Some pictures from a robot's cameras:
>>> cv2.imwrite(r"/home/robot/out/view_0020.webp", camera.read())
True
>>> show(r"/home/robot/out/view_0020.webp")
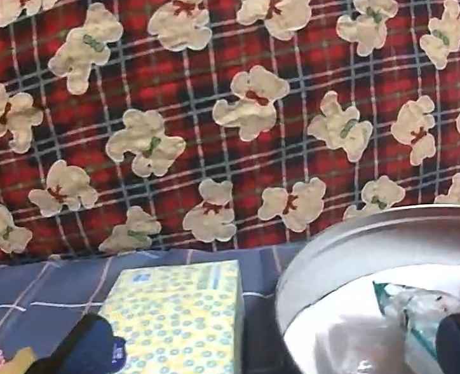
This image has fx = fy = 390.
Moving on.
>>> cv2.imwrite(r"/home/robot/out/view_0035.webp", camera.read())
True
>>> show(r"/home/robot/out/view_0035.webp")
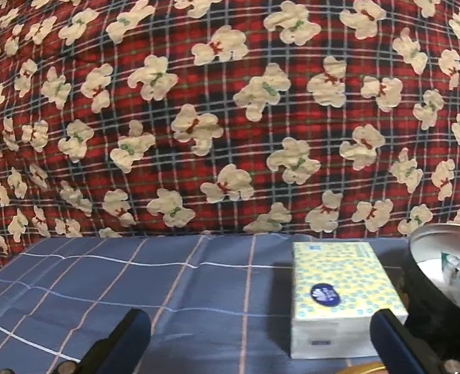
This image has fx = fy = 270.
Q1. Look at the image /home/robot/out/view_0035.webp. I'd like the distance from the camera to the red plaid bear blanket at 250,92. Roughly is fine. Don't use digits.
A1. Three hundred forty-nine millimetres

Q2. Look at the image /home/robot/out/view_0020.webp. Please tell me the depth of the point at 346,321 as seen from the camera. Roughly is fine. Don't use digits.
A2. Two hundred sixty-five millimetres

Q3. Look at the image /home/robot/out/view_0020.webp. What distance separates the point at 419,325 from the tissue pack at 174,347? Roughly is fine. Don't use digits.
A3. One hundred twenty-eight millimetres

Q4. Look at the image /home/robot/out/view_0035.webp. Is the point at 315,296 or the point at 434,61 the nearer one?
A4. The point at 315,296

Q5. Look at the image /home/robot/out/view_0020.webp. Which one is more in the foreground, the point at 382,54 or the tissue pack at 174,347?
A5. The tissue pack at 174,347

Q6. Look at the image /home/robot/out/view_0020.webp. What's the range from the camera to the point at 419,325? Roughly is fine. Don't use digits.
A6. One hundred seventy millimetres

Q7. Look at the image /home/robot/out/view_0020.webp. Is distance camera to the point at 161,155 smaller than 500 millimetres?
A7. Yes

